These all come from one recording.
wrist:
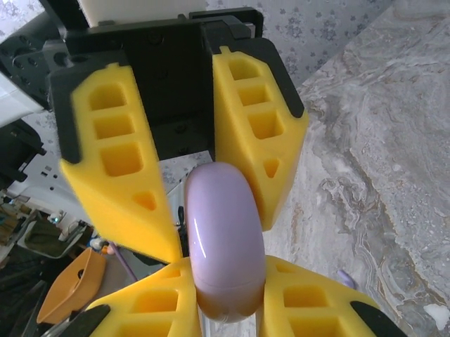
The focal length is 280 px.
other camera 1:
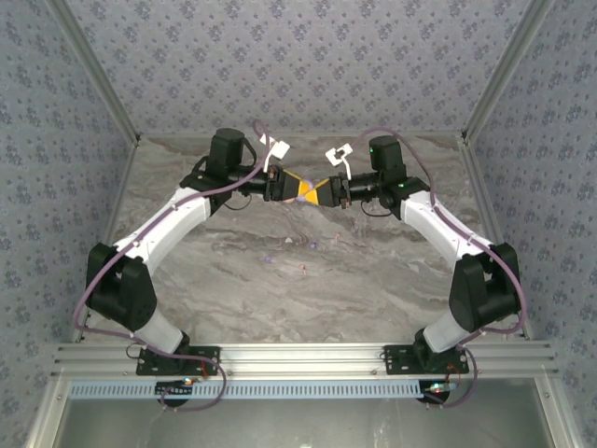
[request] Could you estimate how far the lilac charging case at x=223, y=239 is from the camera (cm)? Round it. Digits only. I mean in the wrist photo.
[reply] 7
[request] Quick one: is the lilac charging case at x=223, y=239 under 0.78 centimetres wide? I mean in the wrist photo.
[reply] no
